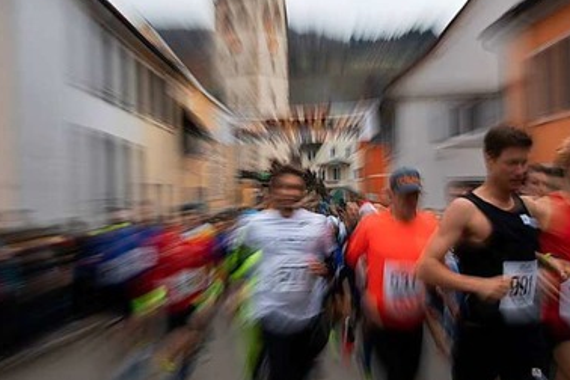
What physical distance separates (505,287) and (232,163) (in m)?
42.7

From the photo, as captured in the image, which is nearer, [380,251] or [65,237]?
[380,251]

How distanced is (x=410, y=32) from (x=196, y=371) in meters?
25.4

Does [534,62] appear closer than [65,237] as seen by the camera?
No

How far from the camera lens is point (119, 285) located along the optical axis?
21.2ft

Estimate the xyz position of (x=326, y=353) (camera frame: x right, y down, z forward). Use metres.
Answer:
(0.43, 1.67, 8.19)

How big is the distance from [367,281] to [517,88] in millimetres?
16085

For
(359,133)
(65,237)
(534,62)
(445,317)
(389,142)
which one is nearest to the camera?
(445,317)

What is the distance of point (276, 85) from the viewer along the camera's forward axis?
51680mm

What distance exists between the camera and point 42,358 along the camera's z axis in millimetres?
8719

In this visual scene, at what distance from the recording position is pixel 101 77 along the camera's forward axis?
1816 cm

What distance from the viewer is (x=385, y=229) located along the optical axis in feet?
13.9

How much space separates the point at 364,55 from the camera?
33.8m

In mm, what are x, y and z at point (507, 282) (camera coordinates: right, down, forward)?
(858, 357, 3068)

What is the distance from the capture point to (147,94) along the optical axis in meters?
23.3

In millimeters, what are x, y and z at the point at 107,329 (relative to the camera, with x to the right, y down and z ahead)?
(-1935, 1525, 8817)

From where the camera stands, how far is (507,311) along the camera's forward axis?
320cm

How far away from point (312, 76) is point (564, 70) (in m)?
25.4

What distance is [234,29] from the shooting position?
4334 centimetres

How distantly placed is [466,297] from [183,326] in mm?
3401

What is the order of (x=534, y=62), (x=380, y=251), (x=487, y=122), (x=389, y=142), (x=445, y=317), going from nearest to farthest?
(x=380, y=251) < (x=445, y=317) < (x=534, y=62) < (x=487, y=122) < (x=389, y=142)

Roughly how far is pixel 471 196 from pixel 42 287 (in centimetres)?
696

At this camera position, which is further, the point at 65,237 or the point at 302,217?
the point at 65,237
